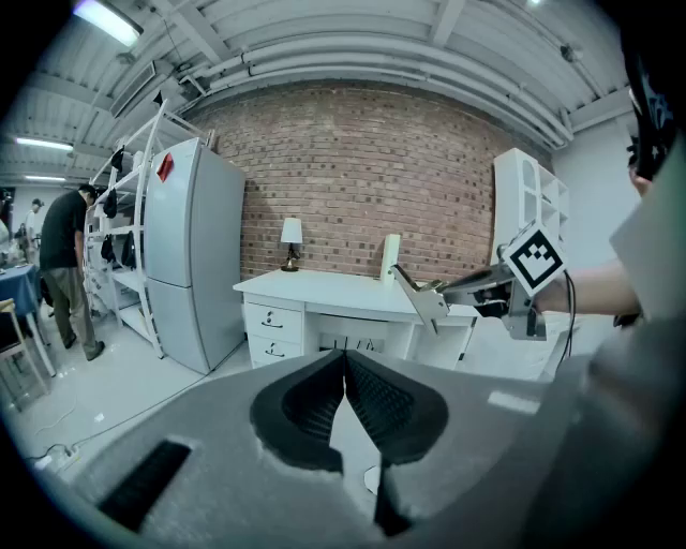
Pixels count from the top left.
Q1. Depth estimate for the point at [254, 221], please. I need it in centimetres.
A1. 122.8 cm.

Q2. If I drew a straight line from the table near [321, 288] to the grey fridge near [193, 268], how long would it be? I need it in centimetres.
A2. 78.9 cm.

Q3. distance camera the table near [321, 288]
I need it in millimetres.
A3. 882 mm.

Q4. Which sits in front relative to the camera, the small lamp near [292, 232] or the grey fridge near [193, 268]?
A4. The grey fridge.

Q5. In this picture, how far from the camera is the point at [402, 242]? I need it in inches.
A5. 46.9 in.

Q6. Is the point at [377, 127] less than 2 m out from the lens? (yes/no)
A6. Yes.

